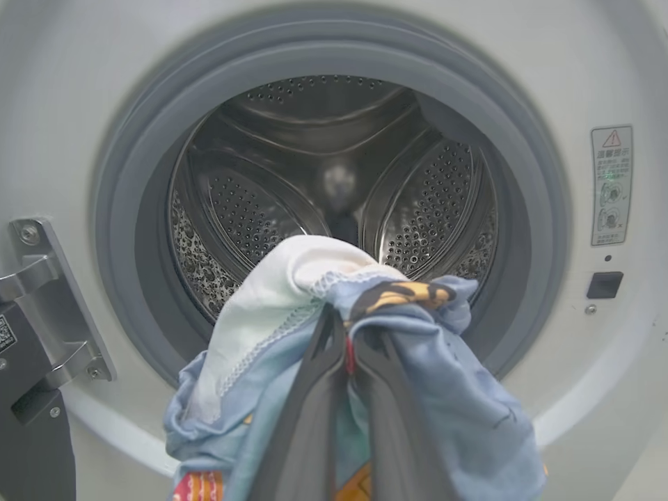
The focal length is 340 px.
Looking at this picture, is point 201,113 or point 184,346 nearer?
point 201,113

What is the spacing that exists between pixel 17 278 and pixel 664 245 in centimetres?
41.5

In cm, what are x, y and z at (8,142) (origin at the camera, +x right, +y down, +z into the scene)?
(-18.9, -6.3, 19.3)

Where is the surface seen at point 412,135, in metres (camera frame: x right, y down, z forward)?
(0.110, -0.160, 0.474)

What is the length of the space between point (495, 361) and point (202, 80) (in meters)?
0.288

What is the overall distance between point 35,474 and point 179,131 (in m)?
0.230

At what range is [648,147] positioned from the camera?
0.651ft

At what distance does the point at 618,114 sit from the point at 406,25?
137 millimetres

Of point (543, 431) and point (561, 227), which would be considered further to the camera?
point (543, 431)

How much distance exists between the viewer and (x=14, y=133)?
0.629 feet

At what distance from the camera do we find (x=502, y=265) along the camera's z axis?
0.275 m

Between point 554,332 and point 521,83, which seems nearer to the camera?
point 521,83

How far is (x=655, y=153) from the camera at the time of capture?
198mm

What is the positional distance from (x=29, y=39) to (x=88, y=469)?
0.332 metres

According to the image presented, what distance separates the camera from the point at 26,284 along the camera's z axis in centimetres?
20.7

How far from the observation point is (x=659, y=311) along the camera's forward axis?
0.236m

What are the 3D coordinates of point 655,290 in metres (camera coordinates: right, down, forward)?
(0.231, 0.029, 0.235)

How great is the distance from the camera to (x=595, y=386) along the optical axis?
0.901 feet

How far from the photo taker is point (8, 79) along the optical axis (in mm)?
175

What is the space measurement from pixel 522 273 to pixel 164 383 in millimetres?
294

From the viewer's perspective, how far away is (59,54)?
17.5 centimetres
